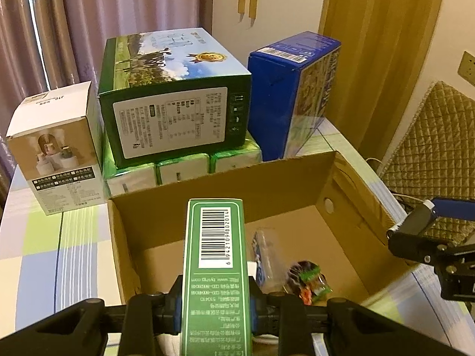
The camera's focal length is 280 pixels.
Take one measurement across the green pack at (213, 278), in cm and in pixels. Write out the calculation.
Real size ≈ 2.8 cm
Endpoints: (183, 278), (247, 278)
Size in pixels = 247 − 183 = 64 px
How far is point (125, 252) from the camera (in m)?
0.302
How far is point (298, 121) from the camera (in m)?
0.478
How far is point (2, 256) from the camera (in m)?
0.388
